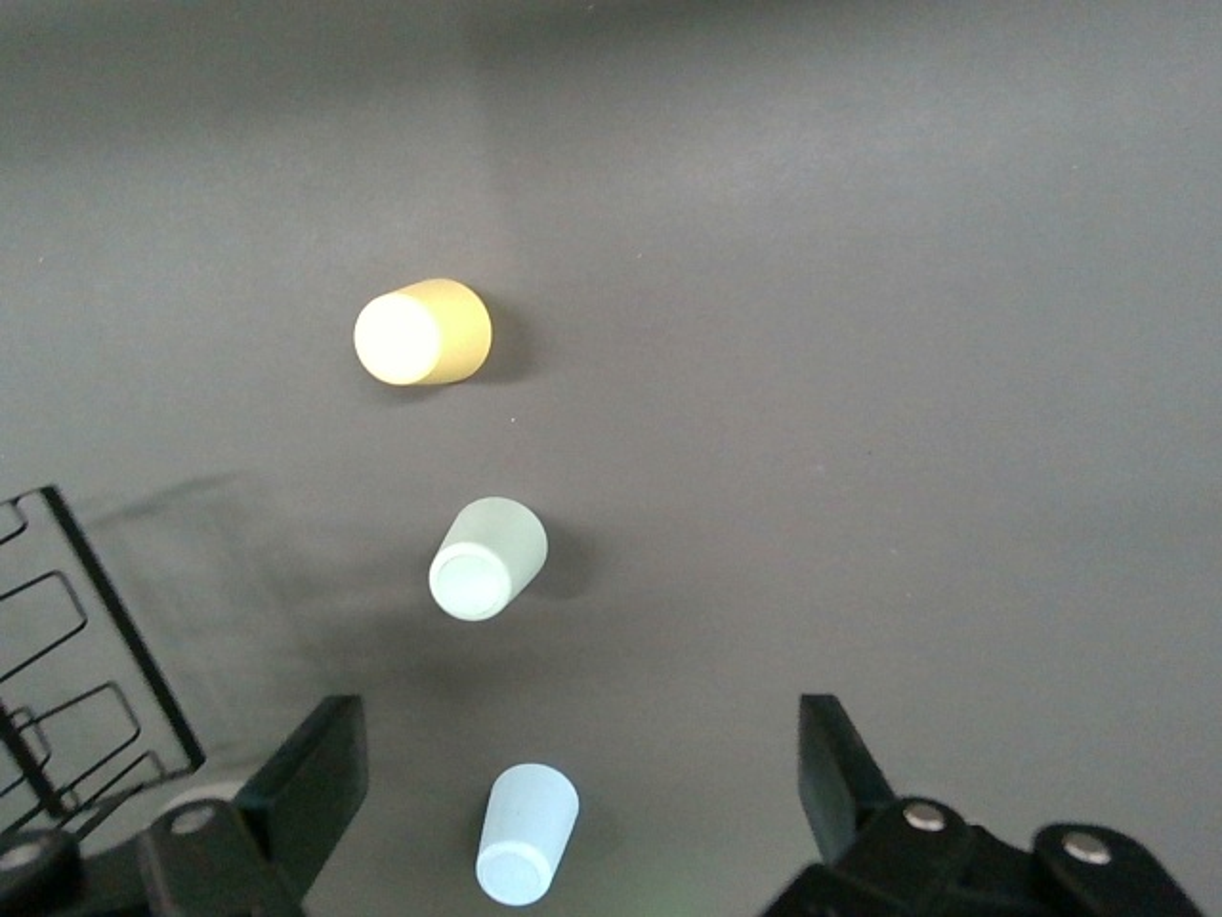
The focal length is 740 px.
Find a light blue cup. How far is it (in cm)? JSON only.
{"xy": [526, 835], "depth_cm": 54.2}
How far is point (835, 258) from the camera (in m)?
0.511
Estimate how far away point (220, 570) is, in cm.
60.1
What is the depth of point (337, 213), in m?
0.530
